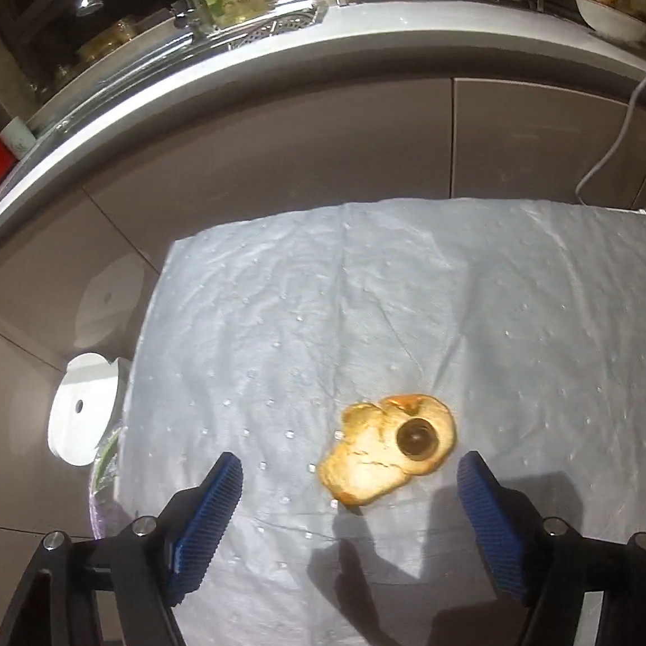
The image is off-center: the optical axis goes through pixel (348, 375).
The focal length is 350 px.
What is the 3D position of the dark round pit relative to the camera, given as x, y, z in millimeters with axes x right, y down, z forward?

(39, 41, 194)

